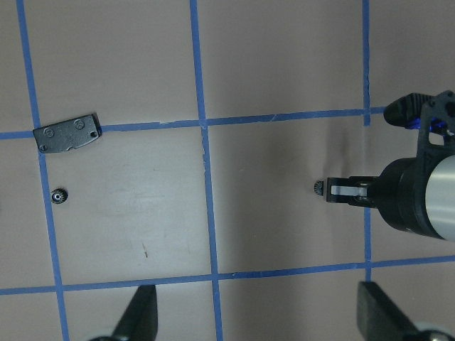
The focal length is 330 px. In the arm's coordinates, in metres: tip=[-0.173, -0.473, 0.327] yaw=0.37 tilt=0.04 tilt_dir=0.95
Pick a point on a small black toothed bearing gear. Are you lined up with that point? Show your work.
Small black toothed bearing gear: pixel (59, 195)
Spot straight below the gripper: (231, 189)
Offset right in the picture ≈ -0.253 m
Offset up in the picture ≈ -0.002 m
Picture right, in the arm's axes = (cos(yaw), sin(yaw)) = (cos(0.37), sin(0.37)) = (0.932, 0.362)
Picture up, in the arm's axes = (-sin(yaw), cos(yaw)) = (-0.362, 0.932)
Move = offset right · picture right + offset up · picture up = -0.253 · (0.932, 0.362) + (-0.002) · (-0.362, 0.932) = (-0.235, -0.093) m
New position = tip + move = (-0.173, -0.473) + (-0.235, -0.093) = (-0.408, -0.566) m
Length of the move = √((-0.235)² + (-0.093)²) = 0.253 m
Lined up (within 0.02 m)? 0.253 ≥ 0.02, so no
